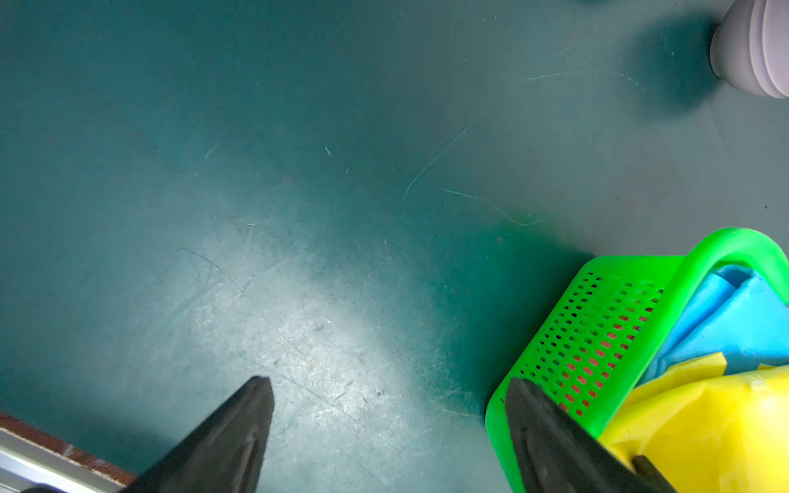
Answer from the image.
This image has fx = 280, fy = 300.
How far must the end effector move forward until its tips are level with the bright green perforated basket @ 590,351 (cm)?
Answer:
7.7 cm more.
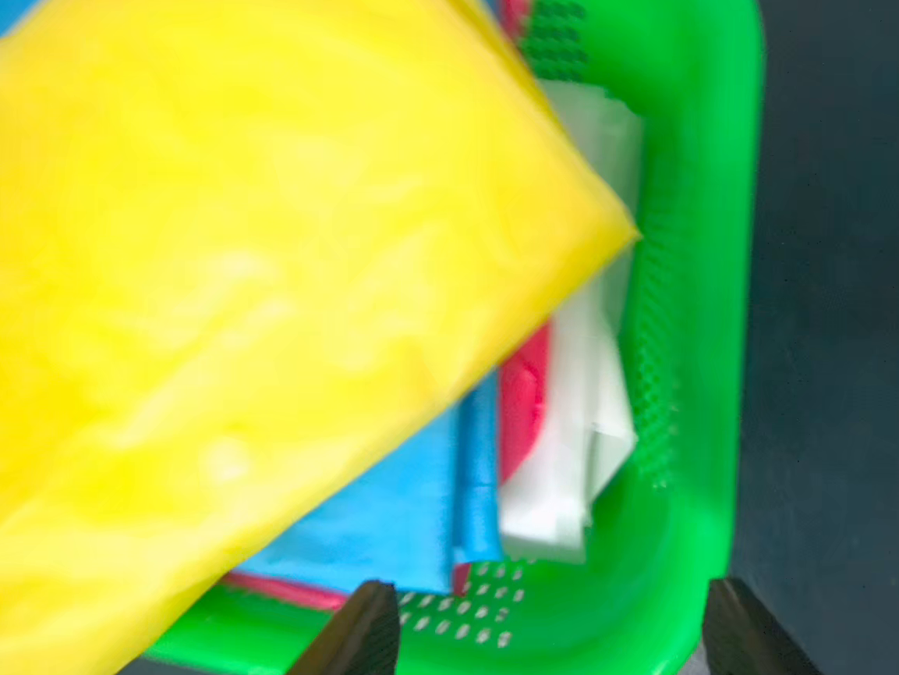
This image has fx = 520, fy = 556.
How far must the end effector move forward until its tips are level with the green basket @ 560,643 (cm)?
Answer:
4.2 cm more.
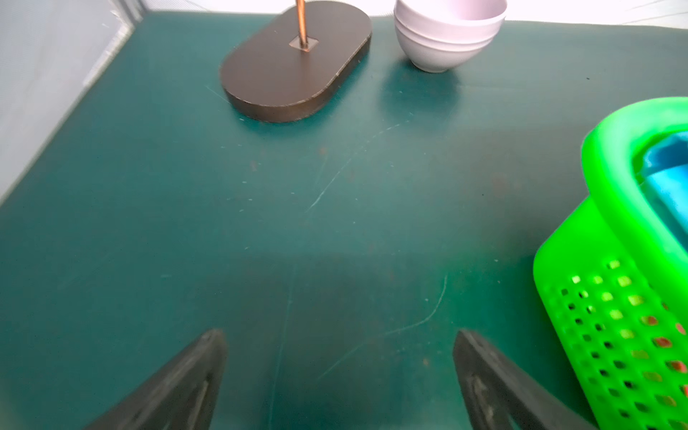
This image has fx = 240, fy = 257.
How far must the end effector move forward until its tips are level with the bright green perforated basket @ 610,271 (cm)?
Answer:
2.4 cm more.
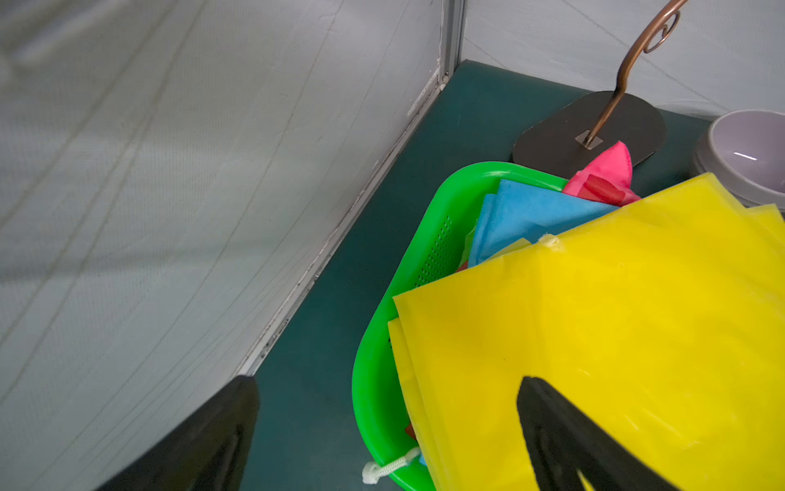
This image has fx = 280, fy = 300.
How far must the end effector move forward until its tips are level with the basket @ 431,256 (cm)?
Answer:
16.2 cm more.
